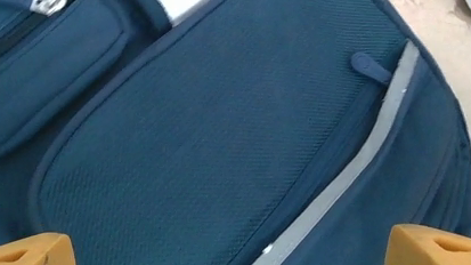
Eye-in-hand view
Query: If the robot turns its camera a little to the left, does the backpack at <134, 51> move toward the middle of the view?
Options: no | yes
Result: yes
Query: If you counted objects on each side of the photo's vertical midline, which side's count, left or right, would include the backpack at <134, 51>?
Options: right | left
Result: left
